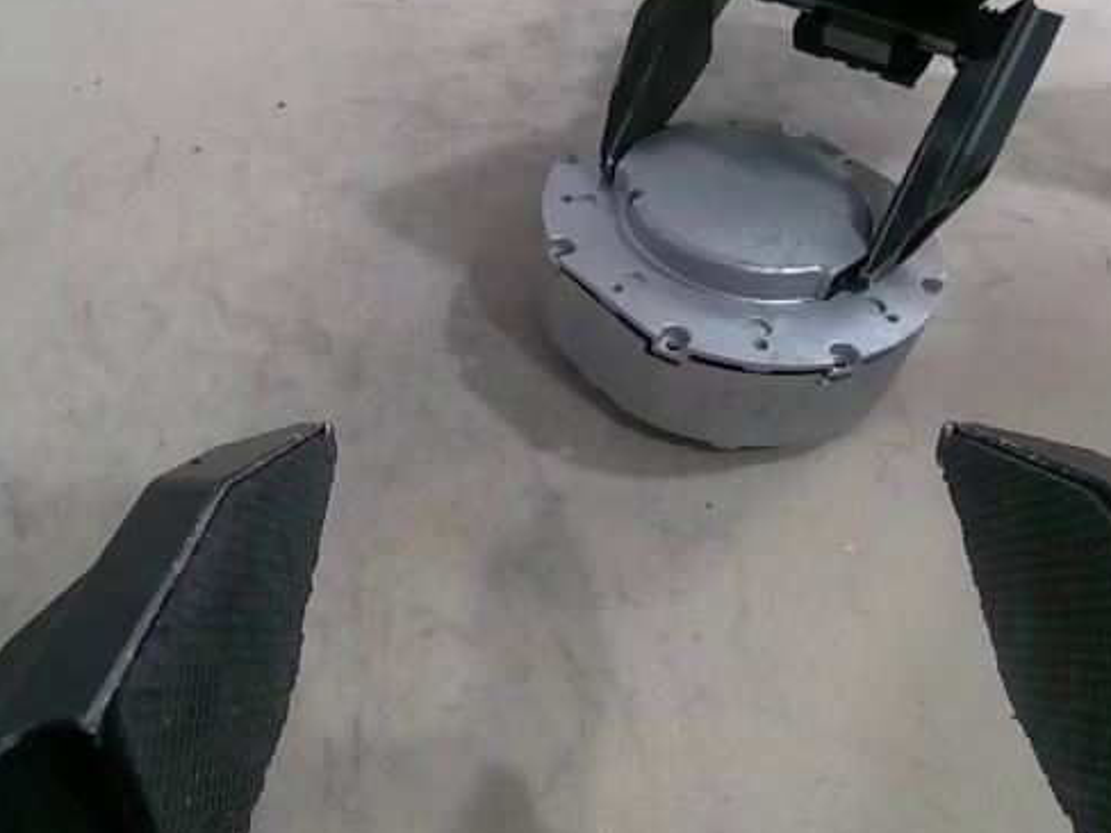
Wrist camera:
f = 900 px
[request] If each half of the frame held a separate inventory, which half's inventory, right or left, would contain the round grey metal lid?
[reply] right
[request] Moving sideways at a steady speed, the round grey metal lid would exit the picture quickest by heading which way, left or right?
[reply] right
